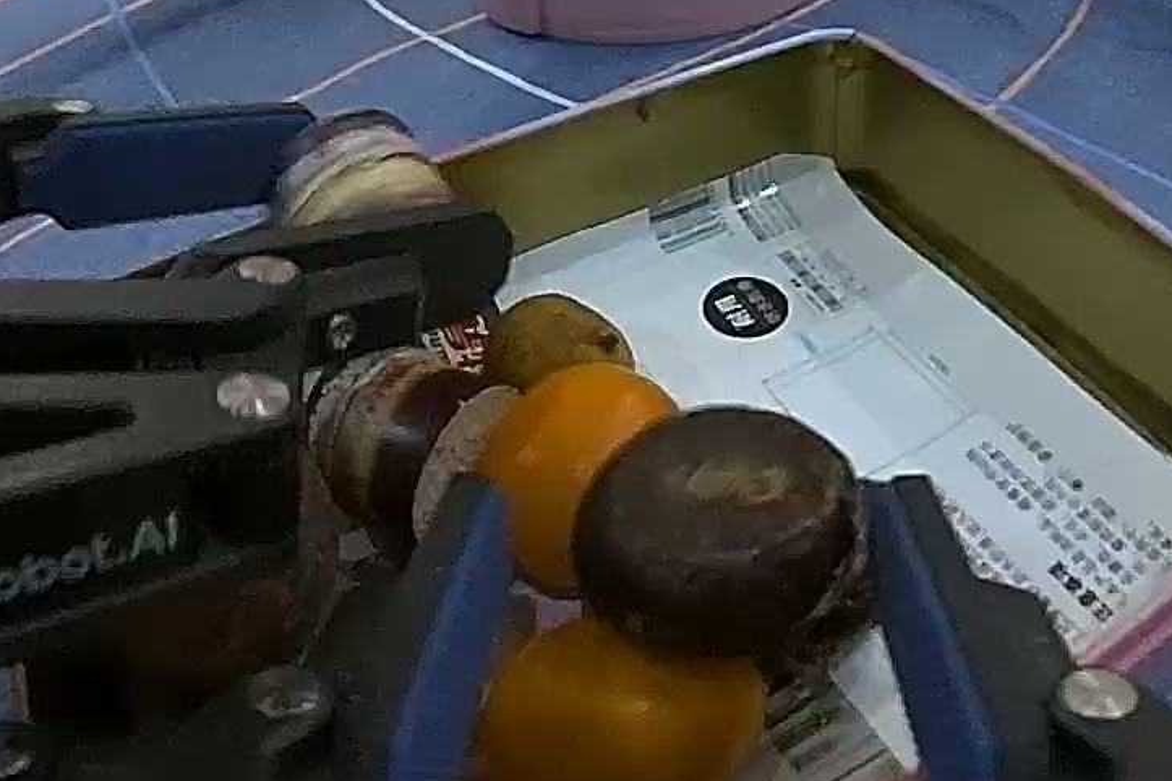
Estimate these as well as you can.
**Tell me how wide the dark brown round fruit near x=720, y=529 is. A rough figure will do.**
Just about 3 centimeters.

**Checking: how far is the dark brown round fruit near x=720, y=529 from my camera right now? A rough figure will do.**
I'd estimate 11 centimeters.

